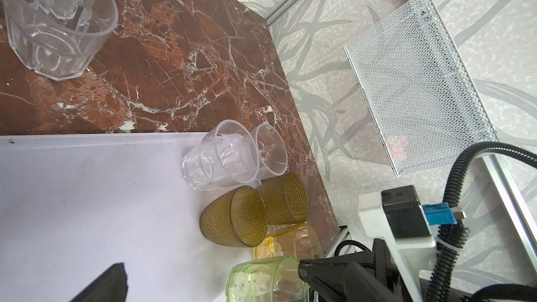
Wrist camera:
### A robot ignoring depth compares the image sizes of the marble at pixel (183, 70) and the amber tumbler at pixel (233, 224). Would it overestimate or underestimate the true size of the marble relative to the amber tumbler?
Underestimate

### During a left-to-right gripper sweep in the camera's view, is the marble reached before or after the gripper's present spot?
Before

### Cropping away the lower part of the picture bit by bit, which of the amber tumbler or the marble is the last to remain?
The marble

### Under the rule 'ignore the amber tumbler unless it is the farther of it and the marble from the lens', is the amber tumbler ignored?
Yes

